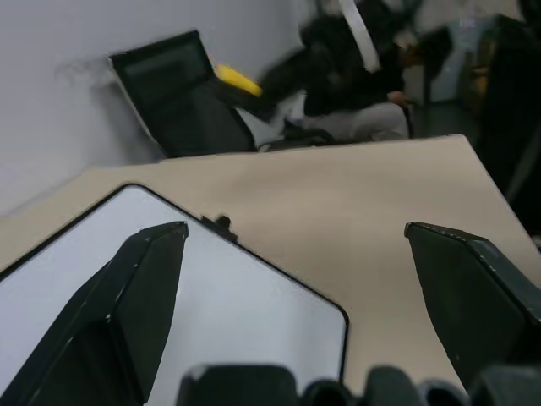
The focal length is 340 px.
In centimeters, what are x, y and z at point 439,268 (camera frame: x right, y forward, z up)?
(4.4, 8.5, -1.6)

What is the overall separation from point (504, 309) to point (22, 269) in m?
0.232

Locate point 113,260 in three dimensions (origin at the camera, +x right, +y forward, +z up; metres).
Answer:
(-0.034, 0.071, -0.012)

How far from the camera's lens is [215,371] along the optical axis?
0.052 meters

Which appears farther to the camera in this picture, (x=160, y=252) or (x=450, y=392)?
(x=160, y=252)

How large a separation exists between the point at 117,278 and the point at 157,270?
0.51 inches

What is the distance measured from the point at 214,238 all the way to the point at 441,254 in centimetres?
20.2

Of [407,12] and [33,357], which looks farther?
[407,12]

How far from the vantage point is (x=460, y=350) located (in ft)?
0.249

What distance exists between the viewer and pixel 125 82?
33.98 inches

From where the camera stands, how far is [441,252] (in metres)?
0.085

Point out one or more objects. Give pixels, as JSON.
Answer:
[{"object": "black chair", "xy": [178, 101]}]

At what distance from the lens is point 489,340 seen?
6.6 centimetres

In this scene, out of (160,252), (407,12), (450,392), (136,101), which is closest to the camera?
(450,392)

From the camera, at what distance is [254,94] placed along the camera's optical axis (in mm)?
266

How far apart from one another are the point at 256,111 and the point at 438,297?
221 mm

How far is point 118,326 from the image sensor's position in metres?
0.060

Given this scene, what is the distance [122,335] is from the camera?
0.061 metres
